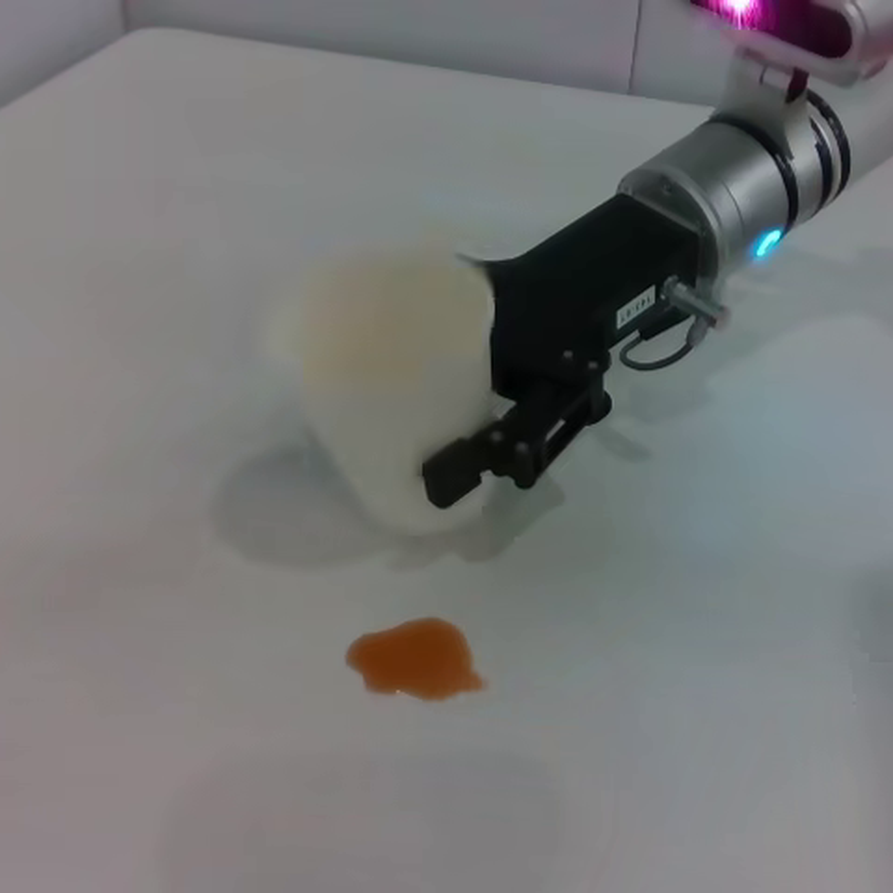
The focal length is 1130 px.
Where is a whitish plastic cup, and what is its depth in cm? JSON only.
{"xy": [395, 324], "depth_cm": 36.5}
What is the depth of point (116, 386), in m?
0.47
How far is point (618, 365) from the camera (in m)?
0.53
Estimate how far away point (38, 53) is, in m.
0.77
